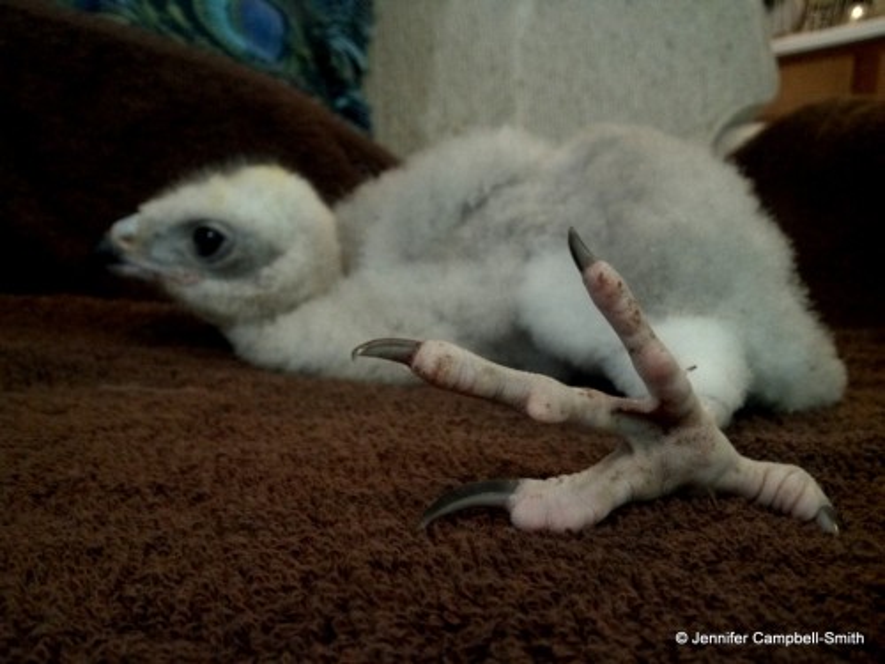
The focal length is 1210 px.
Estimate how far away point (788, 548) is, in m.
0.21
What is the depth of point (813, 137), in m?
0.44
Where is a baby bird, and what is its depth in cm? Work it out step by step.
Position in the image: (521, 296)
Edge pixels: (117, 222), (839, 365)
Apparent size = √((839 − 117)² + (365 − 222)²) = 736 px
True size ≈ 19.0 cm
Depth = focal length × true size / apparent size = 1210 × 19.0 / 736 = 31.2 cm
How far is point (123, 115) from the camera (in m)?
0.41
